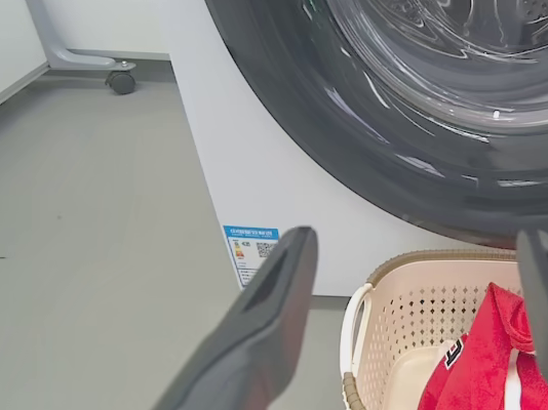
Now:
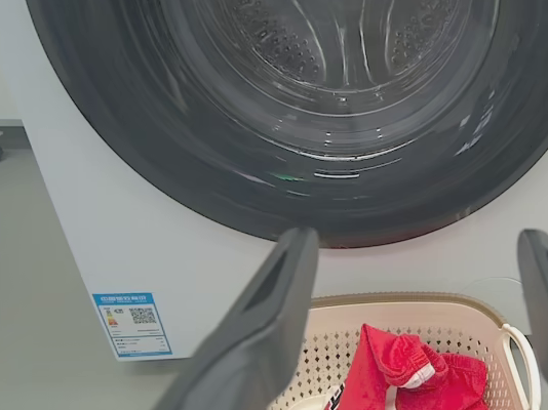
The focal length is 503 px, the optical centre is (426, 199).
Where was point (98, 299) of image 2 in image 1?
[228, 231]
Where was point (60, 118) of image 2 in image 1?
[203, 52]
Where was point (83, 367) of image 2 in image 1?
[209, 294]
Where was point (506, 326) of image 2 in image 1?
out of view
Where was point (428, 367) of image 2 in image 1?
out of view
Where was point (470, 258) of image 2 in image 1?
out of view
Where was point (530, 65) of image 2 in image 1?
out of view
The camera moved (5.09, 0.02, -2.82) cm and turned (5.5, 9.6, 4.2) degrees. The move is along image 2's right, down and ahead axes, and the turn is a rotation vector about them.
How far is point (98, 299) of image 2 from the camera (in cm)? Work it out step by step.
Match in image 1: (228, 231)
Lens distortion: too large to triangulate
Depth ≈ 56.0 cm
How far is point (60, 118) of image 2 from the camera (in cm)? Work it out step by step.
Match in image 1: (203, 52)
Lens distortion: too large to triangulate
Depth ≈ 44.7 cm
